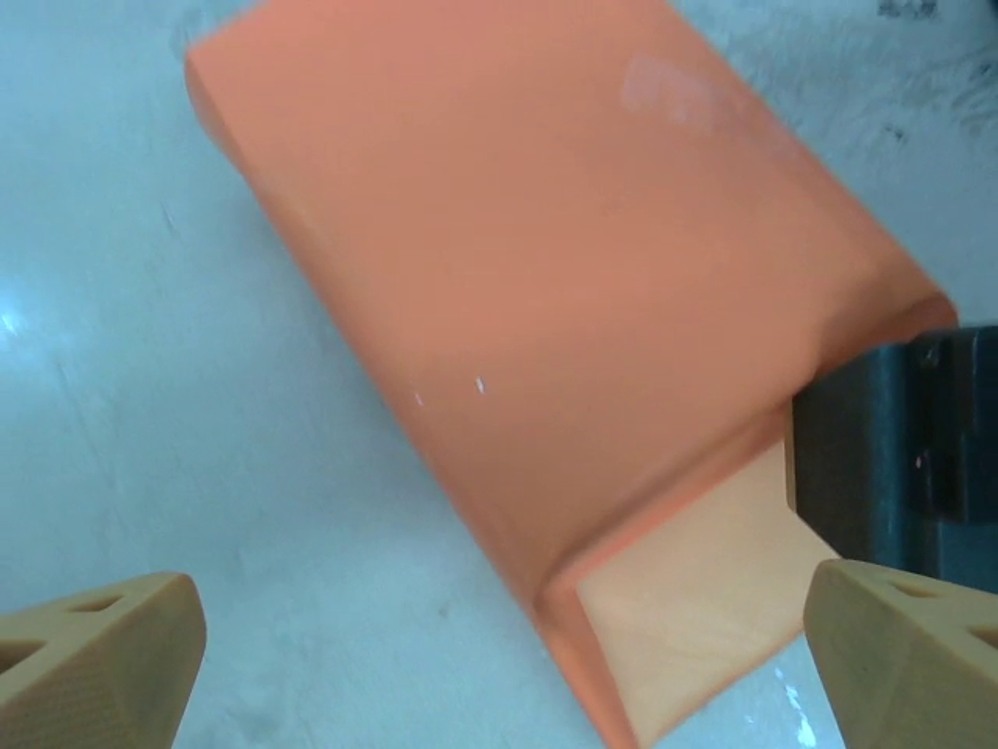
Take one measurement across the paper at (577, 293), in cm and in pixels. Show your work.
Physical size ≈ 14.9 cm
Opposite edges: (394, 413), (802, 147)
Size in pixels = √((802 − 394)² + (413 − 147)²) = 487 px
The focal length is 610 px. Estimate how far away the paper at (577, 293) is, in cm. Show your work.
Depth = focal length × physical size ÷ size in pixels = 610 × 14.9 ÷ 487 = 18.7 cm
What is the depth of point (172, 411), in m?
0.245
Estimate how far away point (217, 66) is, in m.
0.196
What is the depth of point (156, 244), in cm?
26.7
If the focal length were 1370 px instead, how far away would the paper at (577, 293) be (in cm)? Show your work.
Depth = focal length × physical size ÷ size in pixels = 1370 × 14.9 ÷ 487 = 41.9 cm
